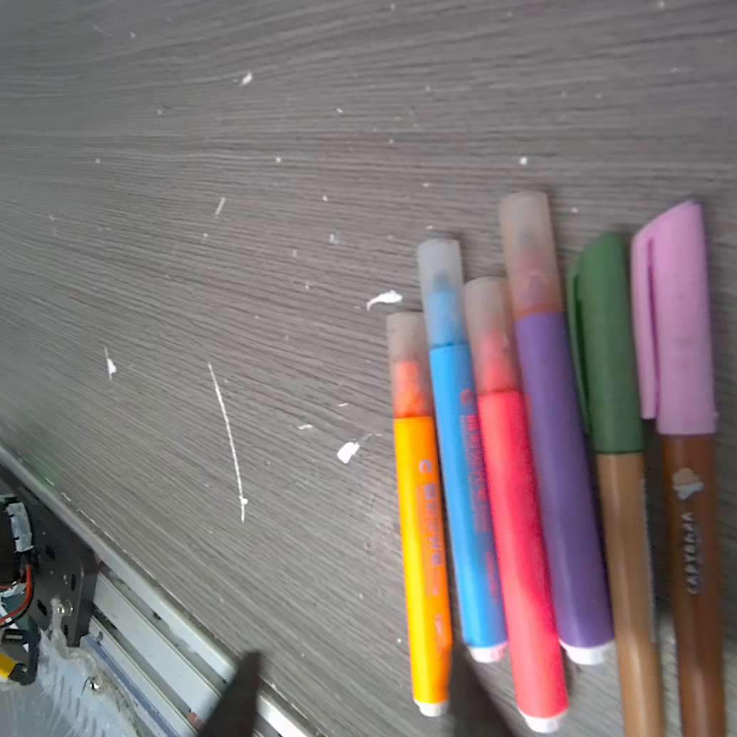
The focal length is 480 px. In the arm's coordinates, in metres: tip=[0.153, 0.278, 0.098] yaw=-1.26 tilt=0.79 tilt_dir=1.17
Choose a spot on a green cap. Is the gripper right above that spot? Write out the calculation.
Green cap: at (597, 280)
Spot straight below the gripper: (497, 568)
Offset right in the image: about 0.030 m
Offset up in the image: about 0.083 m
Image right, in the arm's axes = (cos(yaw), sin(yaw)) = (cos(-1.26), sin(-1.26)) = (0.306, -0.952)
Image up, in the arm's axes = (-sin(yaw), cos(yaw)) = (0.952, 0.306)
Move = offset right * image right + offset up * image up = 0.030 * (0.306, -0.952) + 0.083 * (0.952, 0.306) = (0.088, -0.003) m
New position = tip + move = (0.153, 0.278) + (0.088, -0.003) = (0.241, 0.275) m
Length of the move = sqrt(0.088^2 + (-0.003)^2) = 0.088 m
Lined up (within 0.02 m)? 0.088 >= 0.02, so no
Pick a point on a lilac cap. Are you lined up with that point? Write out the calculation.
Lilac cap: at (673, 339)
Spot straight below the gripper: (497, 568)
Offset right in the image: about 0.048 m
Offset up in the image: about 0.065 m
Image right, in the arm's axes = (cos(yaw), sin(yaw)) = (cos(-1.26), sin(-1.26)) = (0.306, -0.952)
Image up, in the arm's axes = (-sin(yaw), cos(yaw)) = (0.952, 0.306)
Move = offset right * image right + offset up * image up = 0.048 * (0.306, -0.952) + 0.065 * (0.952, 0.306) = (0.077, -0.026) m
New position = tip + move = (0.153, 0.278) + (0.077, -0.026) = (0.230, 0.252) m
Length of the move = sqrt(0.077^2 + (-0.026)^2) = 0.081 m
Lined up (within 0.02 m)? 0.081 >= 0.02, so no
